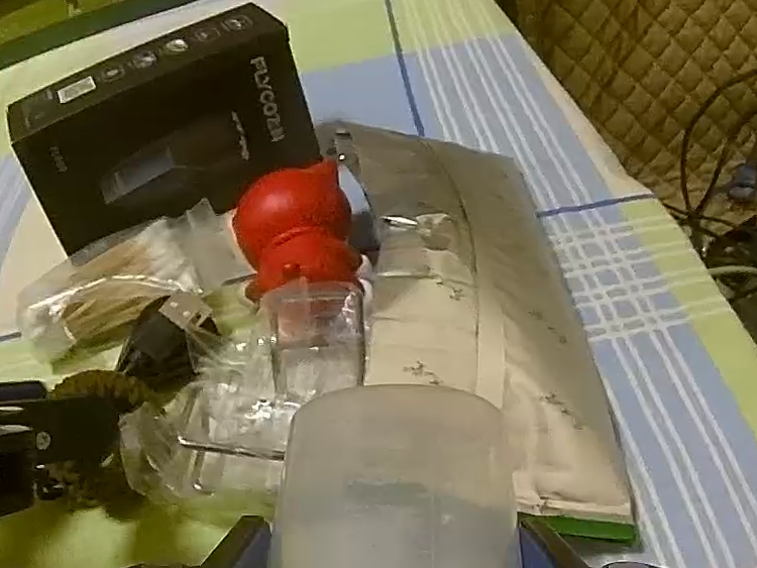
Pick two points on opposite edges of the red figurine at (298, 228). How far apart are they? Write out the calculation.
Physical size ≈ 4.5 cm
Opposite edges: (238, 241), (350, 217)
Size in the image = sqrt((350 - 238)^2 + (241 - 217)^2) = 115 px
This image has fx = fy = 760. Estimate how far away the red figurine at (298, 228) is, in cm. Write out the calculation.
Distance from the camera = focal length * physical size / size in the image = 760 * 4.5 / 115 = 29.7 cm
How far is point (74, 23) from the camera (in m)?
0.523
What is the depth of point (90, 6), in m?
0.518
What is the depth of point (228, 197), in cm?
33.8
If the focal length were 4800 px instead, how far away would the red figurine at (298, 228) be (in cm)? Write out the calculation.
Distance from the camera = focal length * physical size / size in the image = 4800 * 4.5 / 115 = 187.8 cm
